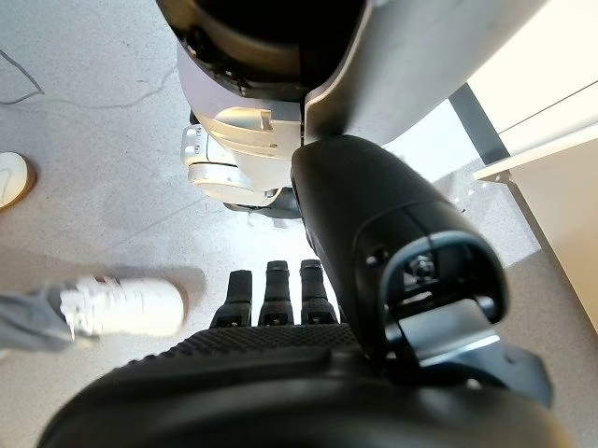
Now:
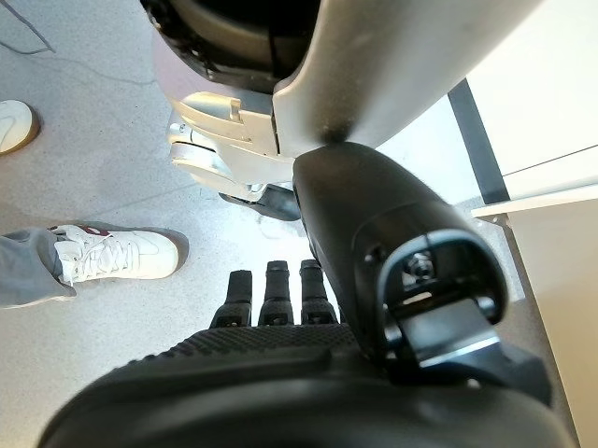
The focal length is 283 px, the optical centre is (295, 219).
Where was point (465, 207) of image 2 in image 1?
[466, 172]
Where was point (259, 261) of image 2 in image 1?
hidden
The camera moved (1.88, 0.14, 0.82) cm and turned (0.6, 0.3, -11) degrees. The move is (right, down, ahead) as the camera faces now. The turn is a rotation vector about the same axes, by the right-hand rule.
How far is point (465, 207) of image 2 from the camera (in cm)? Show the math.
In image 1: (466, 172)
Lens distortion: small
Corrected for the turn = (466, 172) rotated by (-0.6, -0.3, 11) degrees = (469, 208)
Disparity in x = 469 - 465 = 4 px, too small to triangulate
Depth: about 71.4 cm
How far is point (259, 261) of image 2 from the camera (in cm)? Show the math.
In image 1: hidden, so can't triangulate
Depth: about 73.7 cm
